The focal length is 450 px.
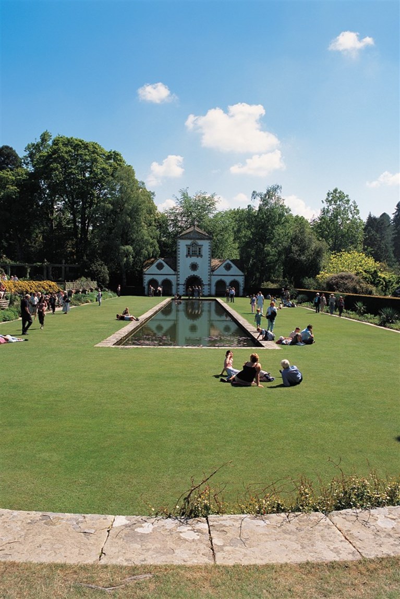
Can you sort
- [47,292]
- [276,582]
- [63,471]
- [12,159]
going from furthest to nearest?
[12,159] → [47,292] → [63,471] → [276,582]

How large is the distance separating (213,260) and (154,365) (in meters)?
53.2

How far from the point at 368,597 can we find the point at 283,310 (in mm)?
30676

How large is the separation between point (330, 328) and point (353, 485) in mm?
17575

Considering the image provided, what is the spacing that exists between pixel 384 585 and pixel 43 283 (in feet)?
114

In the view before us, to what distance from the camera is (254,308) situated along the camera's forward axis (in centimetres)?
3366

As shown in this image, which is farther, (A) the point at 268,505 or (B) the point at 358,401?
(B) the point at 358,401

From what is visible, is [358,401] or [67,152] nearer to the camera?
[358,401]

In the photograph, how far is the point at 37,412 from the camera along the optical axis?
7.52m

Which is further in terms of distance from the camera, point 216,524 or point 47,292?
point 47,292

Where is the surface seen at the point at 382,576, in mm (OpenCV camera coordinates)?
(1250, 1898, 3055)

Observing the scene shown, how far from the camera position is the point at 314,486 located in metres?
4.86

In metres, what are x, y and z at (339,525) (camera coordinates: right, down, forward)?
(1.14, 1.86, 3.66)

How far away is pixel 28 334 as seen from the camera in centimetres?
1766

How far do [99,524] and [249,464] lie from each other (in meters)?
2.34

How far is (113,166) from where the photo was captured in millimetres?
58438

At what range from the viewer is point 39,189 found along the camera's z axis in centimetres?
5550

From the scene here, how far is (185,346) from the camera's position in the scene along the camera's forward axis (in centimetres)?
1526

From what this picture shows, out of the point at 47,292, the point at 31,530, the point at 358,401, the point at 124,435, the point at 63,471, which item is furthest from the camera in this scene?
the point at 47,292

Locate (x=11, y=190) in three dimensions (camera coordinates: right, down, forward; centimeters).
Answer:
(-2290, -1319, 5412)

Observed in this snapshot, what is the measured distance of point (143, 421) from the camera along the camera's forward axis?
7.11 metres

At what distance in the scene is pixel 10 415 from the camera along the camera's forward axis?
7.35 m

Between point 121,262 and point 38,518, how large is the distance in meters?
52.7
